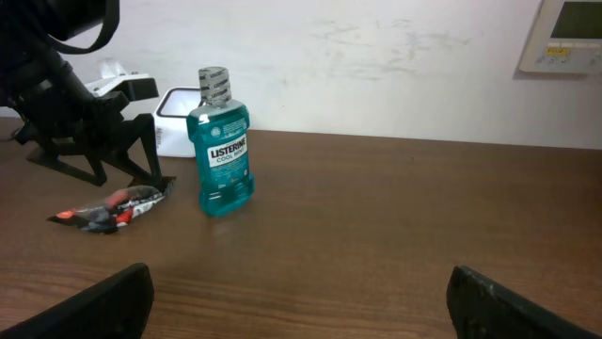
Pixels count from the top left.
Input: Estimate the camera's range to pixel <71, 251>.
[1] 0.328 m [2] 0.178 m [3] 0.605 m [4] 1.115 m
Output: 1
Input: Tell which is farther away: pixel <505, 115> or pixel <251, 291>.
[1] pixel <251, 291> [2] pixel <505, 115>
Output: 2
Input: Can you measure pixel <233, 136> to pixel <251, 291>?
[1] 0.167 m [2] 0.076 m [3] 0.249 m [4] 0.112 m
Output: 1
Input: Pixel <376, 276> is how far from pixel <71, 251>?
[1] 0.140 m [2] 0.213 m [3] 0.326 m [4] 0.091 m
Output: 3
Input: Please tell me the depth of pixel <376, 276> as seen from the camera.
[1] 0.799 m [2] 0.191 m [3] 0.308 m [4] 0.496 m
Output: 3
Input: Estimate the camera's range to pixel <277, 44>.
[1] 0.244 m [2] 0.369 m [3] 0.162 m [4] 0.557 m
Output: 4
Input: If I'm looking through this camera, how far away is pixel <43, 146>?
[1] 0.300 m [2] 0.192 m [3] 0.469 m
Output: 1
Input: Distance of pixel <233, 136> from camera < 0.1 m?
[1] Yes [2] No
Output: 2
